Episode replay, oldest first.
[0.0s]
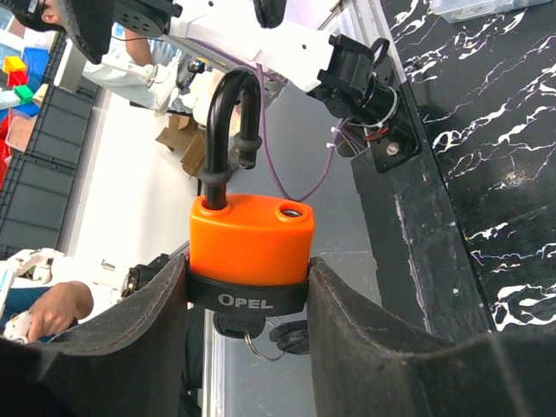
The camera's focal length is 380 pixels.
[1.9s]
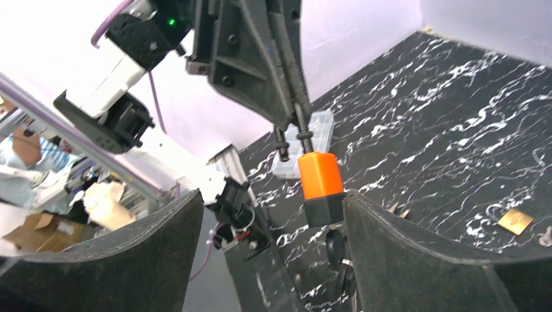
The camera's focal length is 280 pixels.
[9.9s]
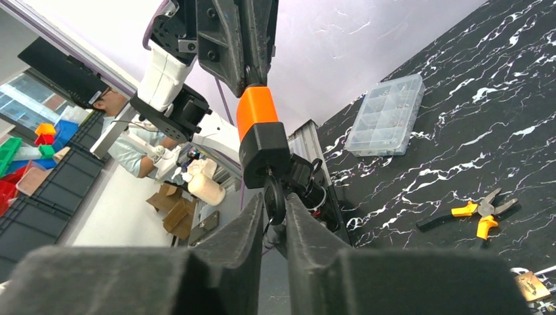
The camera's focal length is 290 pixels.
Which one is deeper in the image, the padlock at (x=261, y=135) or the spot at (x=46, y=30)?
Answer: The spot at (x=46, y=30).
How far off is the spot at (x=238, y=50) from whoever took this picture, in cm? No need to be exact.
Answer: Around 17 cm.
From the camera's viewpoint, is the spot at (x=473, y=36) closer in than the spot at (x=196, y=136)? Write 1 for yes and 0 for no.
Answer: 0
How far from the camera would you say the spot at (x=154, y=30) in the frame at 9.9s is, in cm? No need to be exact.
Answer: Around 33 cm.
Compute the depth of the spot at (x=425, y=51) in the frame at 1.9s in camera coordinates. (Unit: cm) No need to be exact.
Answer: Around 81 cm.
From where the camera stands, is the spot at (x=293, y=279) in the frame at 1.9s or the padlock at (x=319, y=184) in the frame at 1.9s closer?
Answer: The padlock at (x=319, y=184) in the frame at 1.9s.
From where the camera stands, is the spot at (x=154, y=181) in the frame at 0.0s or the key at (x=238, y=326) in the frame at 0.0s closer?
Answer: The key at (x=238, y=326) in the frame at 0.0s.
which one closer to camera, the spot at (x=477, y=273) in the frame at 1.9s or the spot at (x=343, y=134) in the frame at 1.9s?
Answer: The spot at (x=477, y=273) in the frame at 1.9s.
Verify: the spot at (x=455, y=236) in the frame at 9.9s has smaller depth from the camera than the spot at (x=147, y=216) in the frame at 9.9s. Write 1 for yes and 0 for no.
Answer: 1
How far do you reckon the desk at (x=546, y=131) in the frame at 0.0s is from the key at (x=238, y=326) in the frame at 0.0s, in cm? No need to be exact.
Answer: Around 40 cm.
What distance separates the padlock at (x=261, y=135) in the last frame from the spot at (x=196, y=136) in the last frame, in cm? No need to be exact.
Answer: Around 45 cm.
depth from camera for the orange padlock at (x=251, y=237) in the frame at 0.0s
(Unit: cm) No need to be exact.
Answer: Around 12 cm.
